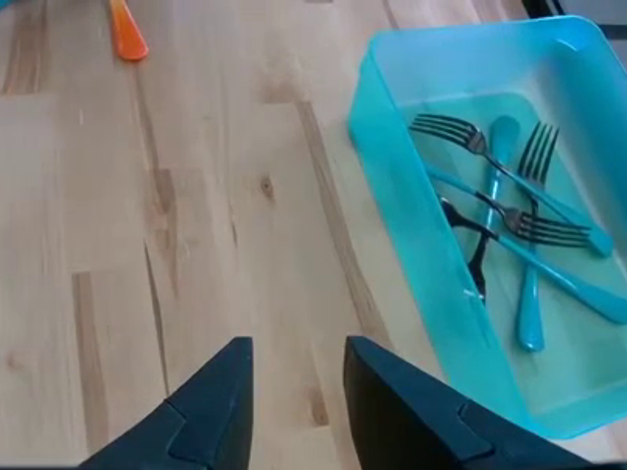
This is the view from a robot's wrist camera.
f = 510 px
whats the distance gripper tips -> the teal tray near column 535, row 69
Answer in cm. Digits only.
39.5
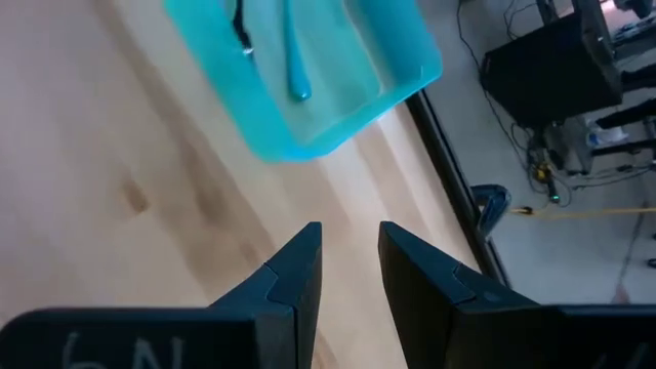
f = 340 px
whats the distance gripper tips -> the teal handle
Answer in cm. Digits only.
20.0
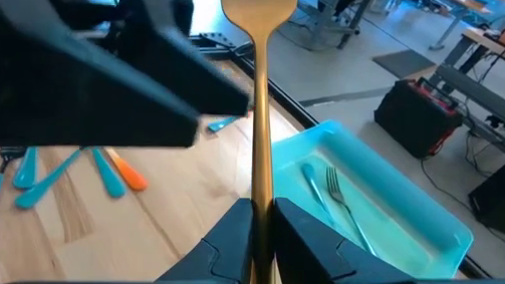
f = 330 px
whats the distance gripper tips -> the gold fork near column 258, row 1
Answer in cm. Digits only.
8.7
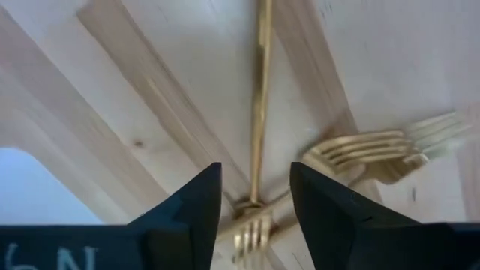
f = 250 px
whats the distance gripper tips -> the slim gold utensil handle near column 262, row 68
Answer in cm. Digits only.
5.2
